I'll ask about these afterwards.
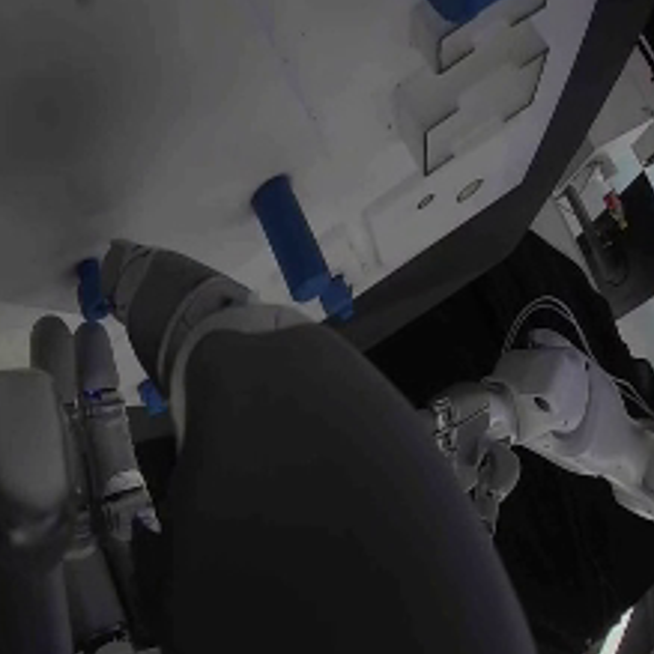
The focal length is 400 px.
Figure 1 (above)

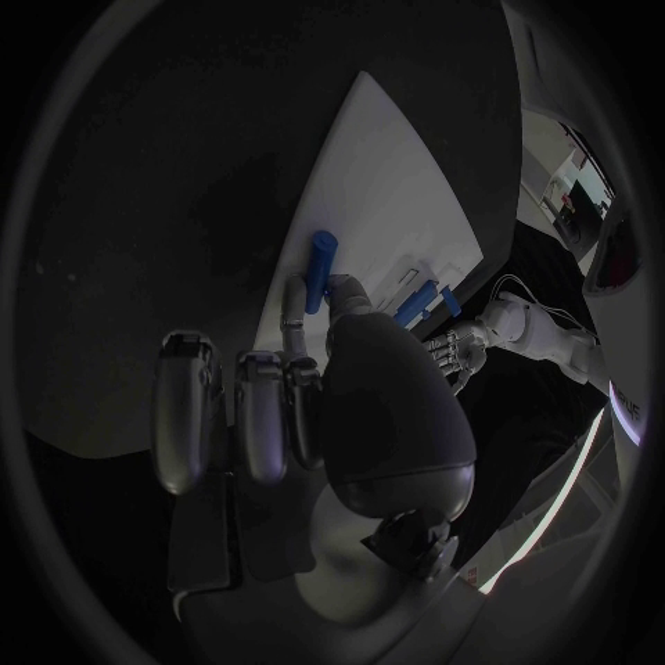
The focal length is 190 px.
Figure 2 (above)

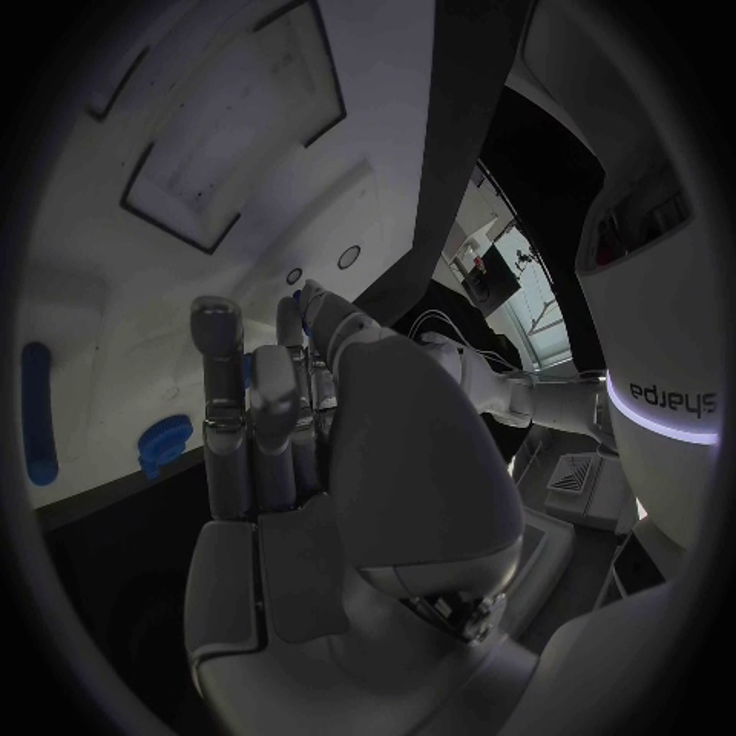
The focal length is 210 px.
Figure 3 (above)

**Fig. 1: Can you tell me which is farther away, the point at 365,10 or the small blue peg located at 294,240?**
the small blue peg located at 294,240

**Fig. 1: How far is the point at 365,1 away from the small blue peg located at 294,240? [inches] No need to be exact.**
3 in

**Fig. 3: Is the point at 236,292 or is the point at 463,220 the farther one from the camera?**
the point at 463,220

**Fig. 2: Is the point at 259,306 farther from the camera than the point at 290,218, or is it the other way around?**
the point at 259,306

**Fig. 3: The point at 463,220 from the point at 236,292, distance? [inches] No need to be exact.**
65 in

